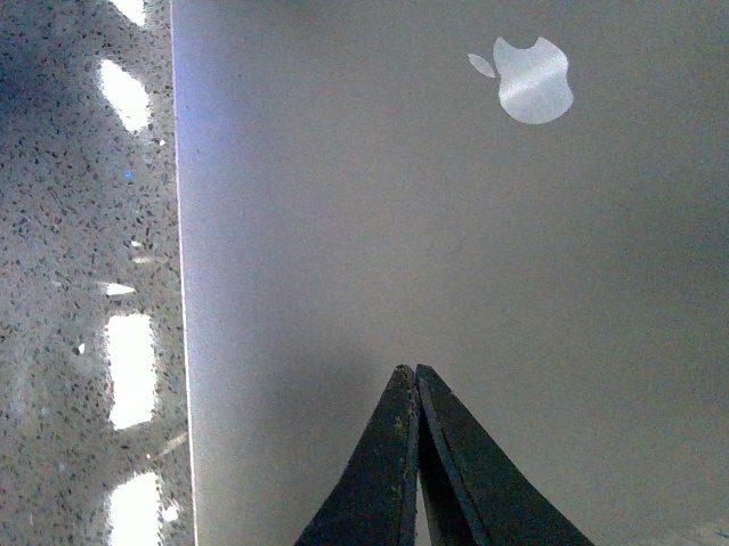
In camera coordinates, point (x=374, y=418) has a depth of 8 cm.
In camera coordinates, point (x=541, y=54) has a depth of 17 cm.
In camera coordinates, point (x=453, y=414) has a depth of 8 cm.
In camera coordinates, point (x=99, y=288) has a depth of 18 cm.
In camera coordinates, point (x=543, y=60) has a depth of 17 cm.
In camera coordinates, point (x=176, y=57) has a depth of 19 cm.
